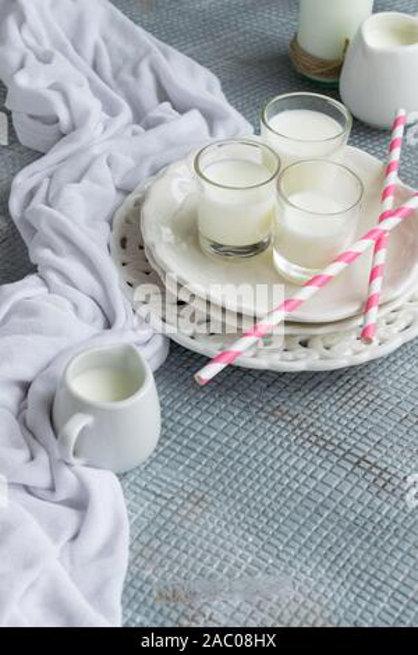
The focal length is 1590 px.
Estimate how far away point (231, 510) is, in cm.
99.7
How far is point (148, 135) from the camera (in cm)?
123.4
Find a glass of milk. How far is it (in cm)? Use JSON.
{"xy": [315, 216], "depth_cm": 106.2}
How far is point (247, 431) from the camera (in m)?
1.04
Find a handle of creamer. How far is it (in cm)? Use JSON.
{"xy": [73, 438], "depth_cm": 96.4}
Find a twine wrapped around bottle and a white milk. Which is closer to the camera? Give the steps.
Twine wrapped around bottle: at (315, 63), depth ≈ 134.1 cm
White milk: at (237, 204), depth ≈ 107.7 cm
Compare the depths: 107.7 < 134.1
Closer to the camera: white milk
